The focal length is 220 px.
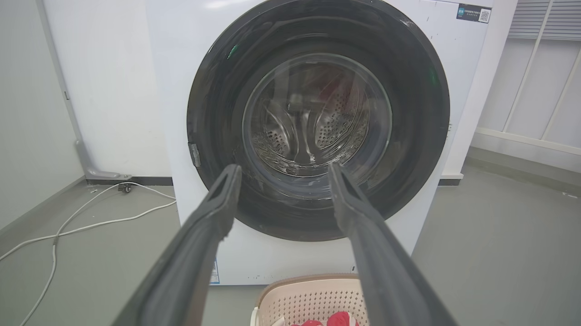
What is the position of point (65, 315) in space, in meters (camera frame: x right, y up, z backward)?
(-0.604, -0.412, -0.560)

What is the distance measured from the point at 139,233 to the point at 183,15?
822mm

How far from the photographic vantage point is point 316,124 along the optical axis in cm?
49.4

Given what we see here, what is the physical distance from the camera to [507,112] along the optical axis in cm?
142.8

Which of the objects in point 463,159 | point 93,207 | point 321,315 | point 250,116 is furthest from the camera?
point 463,159

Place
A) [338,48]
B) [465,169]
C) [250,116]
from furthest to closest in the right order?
[465,169], [250,116], [338,48]

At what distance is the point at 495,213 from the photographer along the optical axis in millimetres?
1032

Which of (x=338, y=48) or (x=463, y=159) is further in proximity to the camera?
(x=463, y=159)

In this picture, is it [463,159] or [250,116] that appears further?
[463,159]

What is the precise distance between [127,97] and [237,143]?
2.622 ft

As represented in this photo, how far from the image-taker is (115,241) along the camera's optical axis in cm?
80.6

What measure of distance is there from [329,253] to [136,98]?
3.248ft

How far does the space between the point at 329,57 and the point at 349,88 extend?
0.260 feet

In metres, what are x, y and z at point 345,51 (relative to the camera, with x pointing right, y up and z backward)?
(0.095, 0.196, -0.381)

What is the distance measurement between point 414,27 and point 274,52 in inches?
9.10

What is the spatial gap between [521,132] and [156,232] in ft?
7.197

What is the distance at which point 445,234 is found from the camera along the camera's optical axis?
35.72 inches

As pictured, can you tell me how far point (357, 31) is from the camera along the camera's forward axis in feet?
1.158

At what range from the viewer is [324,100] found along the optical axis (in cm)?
46.5

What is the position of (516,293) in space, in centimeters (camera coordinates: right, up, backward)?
(71.2, -41.4, -66.4)

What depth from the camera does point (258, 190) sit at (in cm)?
49.2

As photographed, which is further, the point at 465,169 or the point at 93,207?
the point at 465,169

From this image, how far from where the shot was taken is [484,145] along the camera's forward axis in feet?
5.270
